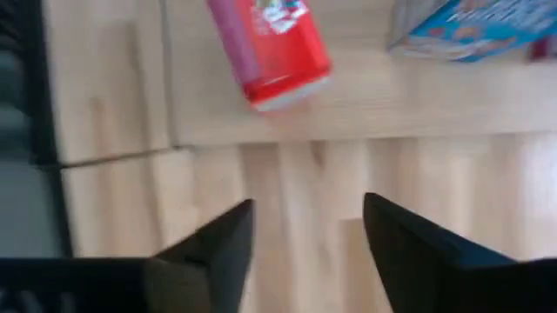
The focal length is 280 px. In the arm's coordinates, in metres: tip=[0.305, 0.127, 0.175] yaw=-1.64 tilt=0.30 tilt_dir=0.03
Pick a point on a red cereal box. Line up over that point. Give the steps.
Red cereal box: pixel (287, 81)
Where the gripper would land: (299, 165)
Offset right in the image ≈ -0.010 m
Offset up in the image ≈ 0.054 m
Image right, in the arm's axes = (cos(yaw), sin(yaw)) = (cos(-1.64), sin(-1.64)) = (-0.069, -0.998)
Image up, in the arm's axes = (-sin(yaw), cos(yaw)) = (0.998, -0.069)
Move = offset right × image right + offset up × image up = -0.010 × (-0.069, -0.998) + 0.054 × (0.998, -0.069) = (0.055, 0.006) m
Goal = tip + move = (0.305, 0.127) + (0.055, 0.006) = (0.360, 0.133) m
Length of the move = √(0.055² + 0.006²) = 0.055 m
Lined up to begin with (within 0.02 m)? 0.055 ≥ 0.02, so no
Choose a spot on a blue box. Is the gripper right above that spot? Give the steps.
Blue box: pixel (461, 30)
Where the gripper would land: (299, 165)
Offset right in the image ≈ 0.098 m
Offset up in the image ≈ 0.094 m
Image right, in the arm's axes = (cos(yaw), sin(yaw)) = (cos(-1.64), sin(-1.64)) = (-0.069, -0.998)
Image up, in the arm's axes = (-sin(yaw), cos(yaw)) = (0.998, -0.069)
Move = offset right × image right + offset up × image up = 0.098 × (-0.069, -0.998) + 0.094 × (0.998, -0.069) = (0.087, -0.104) m
Goal = tip + move = (0.305, 0.127) + (0.087, -0.104) = (0.392, 0.023) m
Length of the move = √(0.087² + (-0.104)²) = 0.136 m
Lined up (within 0.02 m)? 0.136 ≥ 0.02, so no
